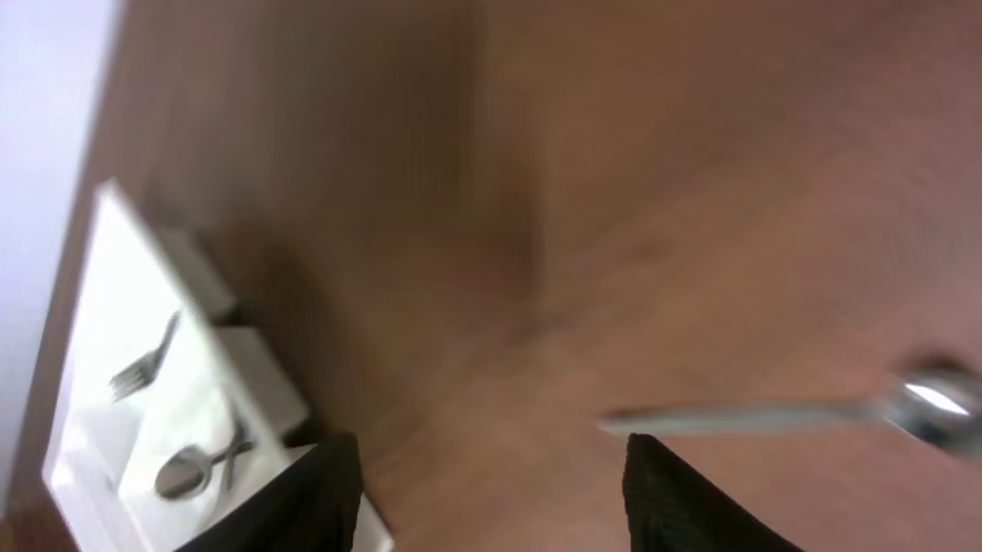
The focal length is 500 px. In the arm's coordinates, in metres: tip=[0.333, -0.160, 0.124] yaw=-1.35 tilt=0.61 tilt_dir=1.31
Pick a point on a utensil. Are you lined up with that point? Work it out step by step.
Utensil: pixel (932, 407)
Spot straight below the gripper: (656, 318)
Offset right in the picture: about 0.088 m
Offset up in the picture: about -0.017 m
Picture right, in the arm's axes = (cos(yaw), sin(yaw)) = (cos(-1.35), sin(-1.35)) = (0.219, -0.976)
Picture up, in the arm's axes = (-sin(yaw), cos(yaw)) = (0.976, 0.219)
Move = offset right * picture right + offset up * picture up = 0.088 * (0.219, -0.976) + (-0.017) * (0.976, 0.219) = (0.003, -0.090) m
Goal = tip + move = (0.333, -0.160) + (0.003, -0.090) = (0.336, -0.250) m
Length of the move = sqrt(0.003^2 + (-0.090)^2) = 0.090 m
Lined up (within 0.02 m)? 0.090 >= 0.02, so no
